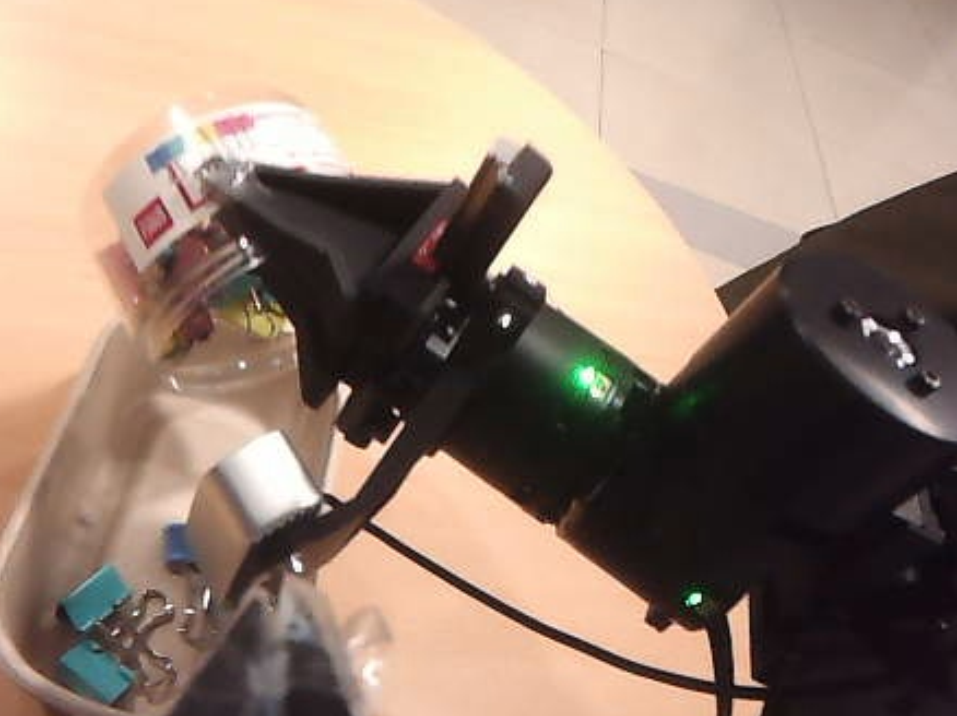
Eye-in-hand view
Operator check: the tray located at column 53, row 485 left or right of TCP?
left

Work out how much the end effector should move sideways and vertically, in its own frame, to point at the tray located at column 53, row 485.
left 11.6cm and down 19.8cm

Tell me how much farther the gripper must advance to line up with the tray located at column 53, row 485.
23.0cm

